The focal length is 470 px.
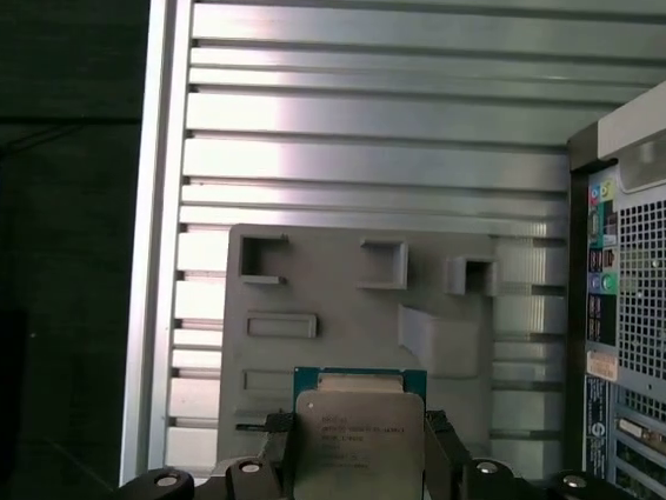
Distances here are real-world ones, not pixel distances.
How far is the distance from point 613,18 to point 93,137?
1.23m

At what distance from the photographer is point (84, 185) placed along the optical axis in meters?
1.24

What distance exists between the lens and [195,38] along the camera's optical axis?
399 millimetres

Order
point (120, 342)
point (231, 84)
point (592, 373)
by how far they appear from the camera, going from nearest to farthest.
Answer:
point (592, 373) → point (231, 84) → point (120, 342)

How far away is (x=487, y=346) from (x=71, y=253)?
1176mm

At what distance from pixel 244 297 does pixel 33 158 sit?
45.92 inches

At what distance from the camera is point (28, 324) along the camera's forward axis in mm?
1209

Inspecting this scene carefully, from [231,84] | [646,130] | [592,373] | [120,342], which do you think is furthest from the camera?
[120,342]

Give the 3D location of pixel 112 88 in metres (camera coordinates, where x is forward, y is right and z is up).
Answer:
(1.256, -0.600, 0.438)

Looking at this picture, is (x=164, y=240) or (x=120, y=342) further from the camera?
(x=120, y=342)

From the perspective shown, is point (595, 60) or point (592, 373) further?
point (595, 60)

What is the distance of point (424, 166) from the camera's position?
1.292 feet

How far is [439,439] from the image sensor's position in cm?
13.3

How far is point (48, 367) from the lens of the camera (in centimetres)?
120.1

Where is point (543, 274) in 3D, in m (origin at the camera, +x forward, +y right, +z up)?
(0.389, 0.175, -0.021)

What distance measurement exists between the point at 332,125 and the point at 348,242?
10.1cm

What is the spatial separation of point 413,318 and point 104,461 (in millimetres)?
1182

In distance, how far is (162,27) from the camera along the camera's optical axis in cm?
39.7

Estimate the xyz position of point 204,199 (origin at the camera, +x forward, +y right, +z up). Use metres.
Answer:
(0.392, -0.108, 0.042)

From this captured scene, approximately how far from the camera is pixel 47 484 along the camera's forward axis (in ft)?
3.88

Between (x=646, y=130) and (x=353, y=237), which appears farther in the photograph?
(x=353, y=237)

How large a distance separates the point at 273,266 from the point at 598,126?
267 millimetres

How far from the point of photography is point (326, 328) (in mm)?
378
